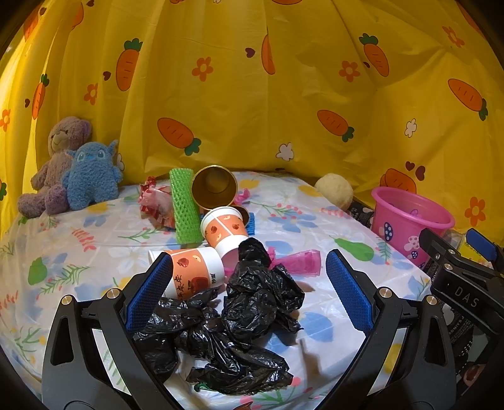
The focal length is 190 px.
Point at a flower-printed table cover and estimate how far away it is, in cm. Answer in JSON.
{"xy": [94, 252], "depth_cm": 25.2}
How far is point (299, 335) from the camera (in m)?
0.17
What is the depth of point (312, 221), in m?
0.40
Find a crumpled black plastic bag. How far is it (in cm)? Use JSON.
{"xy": [233, 325], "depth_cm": 13.0}
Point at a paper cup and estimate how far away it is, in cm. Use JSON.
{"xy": [192, 274], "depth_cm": 19.1}
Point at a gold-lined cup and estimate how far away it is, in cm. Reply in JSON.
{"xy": [214, 186], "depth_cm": 32.1}
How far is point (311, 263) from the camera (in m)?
0.21
